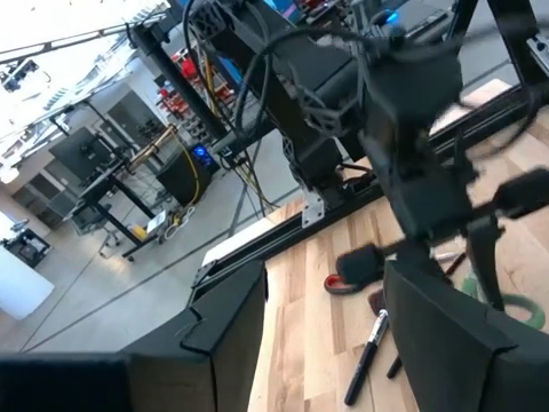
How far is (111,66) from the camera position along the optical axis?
15.954 ft

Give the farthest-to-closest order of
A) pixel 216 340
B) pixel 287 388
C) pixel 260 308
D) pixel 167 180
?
pixel 167 180
pixel 287 388
pixel 260 308
pixel 216 340

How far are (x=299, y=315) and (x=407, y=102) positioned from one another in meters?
0.387

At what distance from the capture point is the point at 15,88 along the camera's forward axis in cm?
439.0

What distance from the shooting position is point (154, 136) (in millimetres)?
5281

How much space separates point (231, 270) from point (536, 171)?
0.605 meters

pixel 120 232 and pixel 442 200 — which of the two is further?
pixel 120 232

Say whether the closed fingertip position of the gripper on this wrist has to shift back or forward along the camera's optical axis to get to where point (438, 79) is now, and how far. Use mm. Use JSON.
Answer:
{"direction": "forward", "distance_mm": 146}

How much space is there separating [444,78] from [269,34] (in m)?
0.209

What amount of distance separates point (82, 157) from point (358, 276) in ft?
14.637

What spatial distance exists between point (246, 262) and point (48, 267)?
5946mm

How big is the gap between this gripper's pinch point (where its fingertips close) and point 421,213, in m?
0.206

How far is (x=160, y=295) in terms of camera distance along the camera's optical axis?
3375 mm

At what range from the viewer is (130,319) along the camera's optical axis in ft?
11.056

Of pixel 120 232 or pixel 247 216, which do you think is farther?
pixel 120 232

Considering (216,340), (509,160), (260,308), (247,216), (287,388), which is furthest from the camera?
(247,216)

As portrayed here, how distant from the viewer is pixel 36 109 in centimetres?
460.2

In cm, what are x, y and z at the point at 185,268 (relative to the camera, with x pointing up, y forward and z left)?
(-58.3, 349.1, 82.1)

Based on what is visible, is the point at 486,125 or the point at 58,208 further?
the point at 58,208

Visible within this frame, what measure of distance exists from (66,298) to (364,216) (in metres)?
5.510

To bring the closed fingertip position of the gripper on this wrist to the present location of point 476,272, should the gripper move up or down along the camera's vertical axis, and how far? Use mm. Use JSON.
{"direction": "down", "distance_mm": 35}

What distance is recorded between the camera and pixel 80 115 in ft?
16.128

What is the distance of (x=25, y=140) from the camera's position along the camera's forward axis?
4.910 meters

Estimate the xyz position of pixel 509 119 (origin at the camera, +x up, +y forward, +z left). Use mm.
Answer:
(136, 562, -371)

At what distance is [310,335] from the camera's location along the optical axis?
1.657 ft

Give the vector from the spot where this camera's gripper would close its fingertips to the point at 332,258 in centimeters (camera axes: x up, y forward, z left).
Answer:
(-6.6, 50.0, -8.1)

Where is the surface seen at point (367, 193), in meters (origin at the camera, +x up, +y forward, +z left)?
(0.021, 0.654, -0.167)
